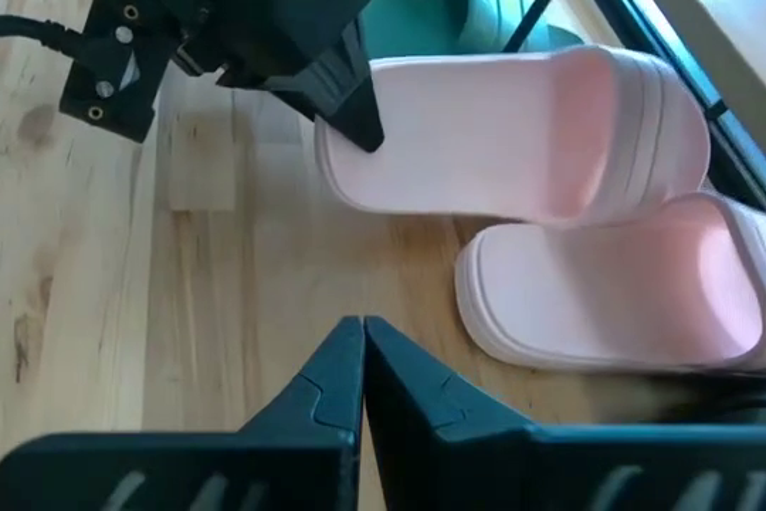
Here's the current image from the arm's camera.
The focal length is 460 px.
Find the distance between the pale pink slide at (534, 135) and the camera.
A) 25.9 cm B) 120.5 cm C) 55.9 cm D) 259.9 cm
A) 25.9 cm
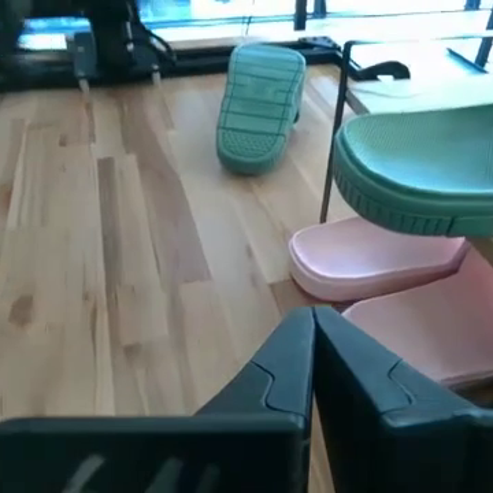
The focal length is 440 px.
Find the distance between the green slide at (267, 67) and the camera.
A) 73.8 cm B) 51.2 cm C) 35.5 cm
B) 51.2 cm
